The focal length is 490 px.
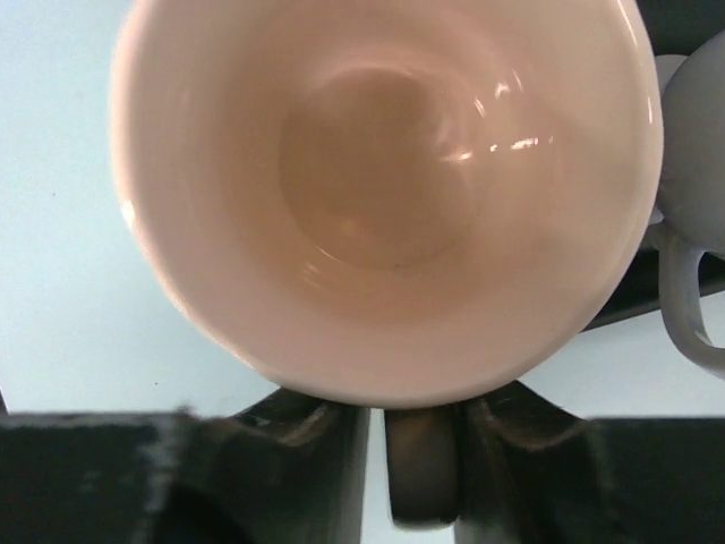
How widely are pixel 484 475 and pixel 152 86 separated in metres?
0.085

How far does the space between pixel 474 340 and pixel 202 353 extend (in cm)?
11.0

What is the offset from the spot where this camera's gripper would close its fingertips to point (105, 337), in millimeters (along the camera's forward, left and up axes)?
(21, 98, -4)

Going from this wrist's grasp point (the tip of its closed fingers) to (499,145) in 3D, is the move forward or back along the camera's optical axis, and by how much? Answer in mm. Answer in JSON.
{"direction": "back", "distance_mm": 18}

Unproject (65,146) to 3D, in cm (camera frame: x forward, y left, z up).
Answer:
(15.6, 9.0, 3.8)

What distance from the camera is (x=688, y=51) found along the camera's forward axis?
0.172 meters

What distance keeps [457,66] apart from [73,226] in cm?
12.7

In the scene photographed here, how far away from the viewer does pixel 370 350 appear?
0.097 meters

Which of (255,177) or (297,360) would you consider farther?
(255,177)

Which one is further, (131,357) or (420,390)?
(131,357)

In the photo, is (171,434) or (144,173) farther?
(144,173)

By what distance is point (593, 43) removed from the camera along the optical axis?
94 mm

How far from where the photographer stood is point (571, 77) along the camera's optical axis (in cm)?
10.2

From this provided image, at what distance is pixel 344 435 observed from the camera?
0.085 meters

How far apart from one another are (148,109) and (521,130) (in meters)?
0.085

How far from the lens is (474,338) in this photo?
99 mm

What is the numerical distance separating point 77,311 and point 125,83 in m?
0.106

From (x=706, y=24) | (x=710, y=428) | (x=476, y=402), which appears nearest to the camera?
(x=710, y=428)

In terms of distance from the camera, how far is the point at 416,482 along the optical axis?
9.2cm

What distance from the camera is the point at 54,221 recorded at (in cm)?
16.0

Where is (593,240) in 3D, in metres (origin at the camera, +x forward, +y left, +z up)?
(0.099, -0.049, 0.007)

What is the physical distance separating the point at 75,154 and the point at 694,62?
18.2cm

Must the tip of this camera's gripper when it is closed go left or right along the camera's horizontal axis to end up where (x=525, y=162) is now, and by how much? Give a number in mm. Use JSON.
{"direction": "right", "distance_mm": 28}

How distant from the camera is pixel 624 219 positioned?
0.305ft

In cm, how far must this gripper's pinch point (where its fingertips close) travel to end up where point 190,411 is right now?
8.6

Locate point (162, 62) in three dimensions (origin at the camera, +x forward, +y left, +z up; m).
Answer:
(0.091, 0.036, 0.038)

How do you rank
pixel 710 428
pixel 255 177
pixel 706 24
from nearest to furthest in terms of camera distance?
1. pixel 710 428
2. pixel 255 177
3. pixel 706 24
